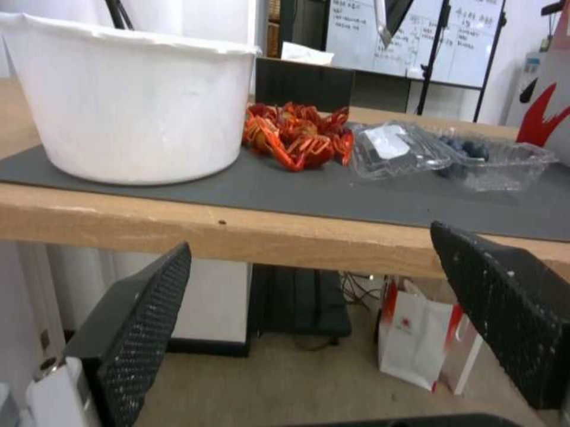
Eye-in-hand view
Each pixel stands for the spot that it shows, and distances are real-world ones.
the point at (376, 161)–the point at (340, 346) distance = 100.4 cm
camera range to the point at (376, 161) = 34.0 cm
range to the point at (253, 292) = 130.0 cm
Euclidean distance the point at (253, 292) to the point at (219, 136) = 108.3 cm
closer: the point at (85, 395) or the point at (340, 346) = the point at (85, 395)
